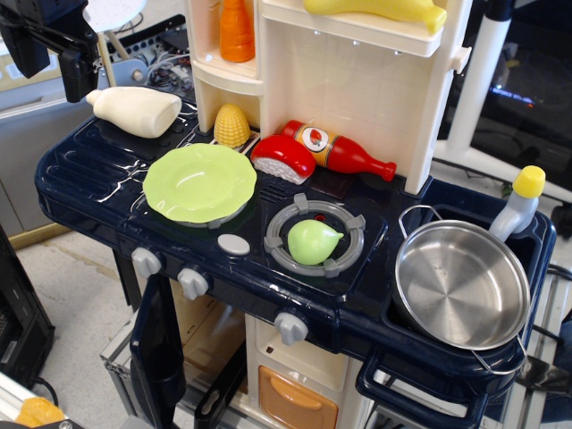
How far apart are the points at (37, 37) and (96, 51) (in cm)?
4.8
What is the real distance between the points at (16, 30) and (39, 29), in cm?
1.9
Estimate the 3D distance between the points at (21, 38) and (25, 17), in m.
0.038
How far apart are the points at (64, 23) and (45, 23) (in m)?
0.013
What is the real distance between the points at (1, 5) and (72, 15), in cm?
6.6
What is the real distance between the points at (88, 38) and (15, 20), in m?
0.079
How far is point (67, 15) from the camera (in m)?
0.409
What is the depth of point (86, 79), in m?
0.442
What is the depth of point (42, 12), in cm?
39.2
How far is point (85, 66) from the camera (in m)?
0.415
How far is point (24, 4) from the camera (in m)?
0.394
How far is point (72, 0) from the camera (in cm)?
41.0
